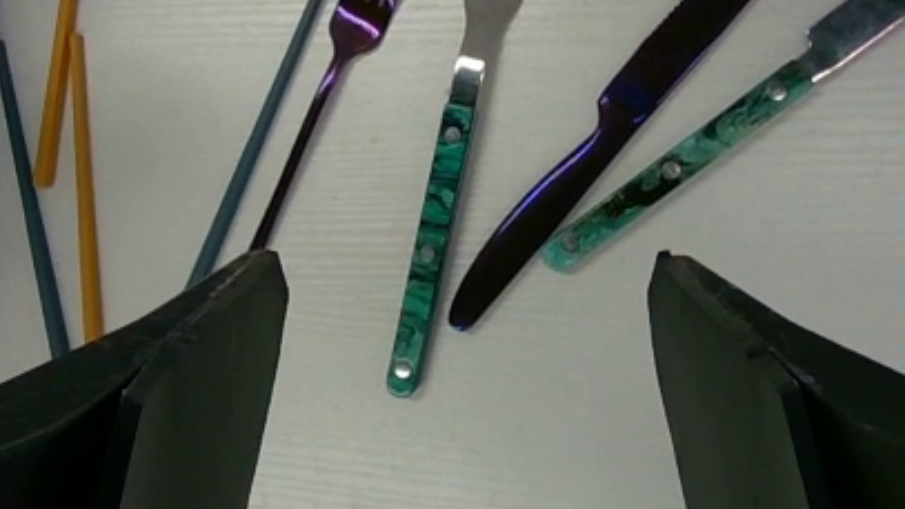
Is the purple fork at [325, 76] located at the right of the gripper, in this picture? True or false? false
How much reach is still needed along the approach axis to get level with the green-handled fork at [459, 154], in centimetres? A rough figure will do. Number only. 13
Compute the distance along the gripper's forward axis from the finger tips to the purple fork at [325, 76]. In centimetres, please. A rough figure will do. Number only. 17
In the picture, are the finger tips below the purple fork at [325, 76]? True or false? true
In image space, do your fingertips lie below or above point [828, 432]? above
